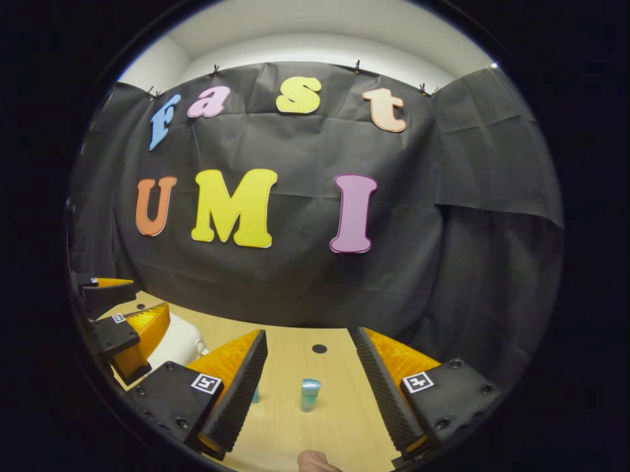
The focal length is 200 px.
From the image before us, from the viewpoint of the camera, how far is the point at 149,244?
1.828 feet

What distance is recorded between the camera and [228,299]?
0.717 meters

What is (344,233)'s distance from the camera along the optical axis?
2.396 ft

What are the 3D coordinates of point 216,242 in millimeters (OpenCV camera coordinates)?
(-370, 23, 679)

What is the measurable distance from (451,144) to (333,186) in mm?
683

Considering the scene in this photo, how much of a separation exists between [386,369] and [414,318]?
3.100ft

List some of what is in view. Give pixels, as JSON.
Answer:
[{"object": "white suitcase", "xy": [178, 341]}, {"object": "blue tube", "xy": [255, 396]}, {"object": "blue-green skin care bottle", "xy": [309, 394]}]

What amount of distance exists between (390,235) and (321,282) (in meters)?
0.351

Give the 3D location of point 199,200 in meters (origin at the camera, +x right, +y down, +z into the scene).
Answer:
(-0.426, -0.161, 0.634)

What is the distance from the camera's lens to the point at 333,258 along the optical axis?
29.22 inches

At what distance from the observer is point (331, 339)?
63.0cm

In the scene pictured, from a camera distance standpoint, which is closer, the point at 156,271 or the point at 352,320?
the point at 156,271

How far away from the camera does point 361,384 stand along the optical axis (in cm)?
38.4

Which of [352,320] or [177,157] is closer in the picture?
[177,157]

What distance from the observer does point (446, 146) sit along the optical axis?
0.700 meters

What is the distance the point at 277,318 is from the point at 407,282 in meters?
0.595

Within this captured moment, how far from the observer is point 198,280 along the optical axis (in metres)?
0.680
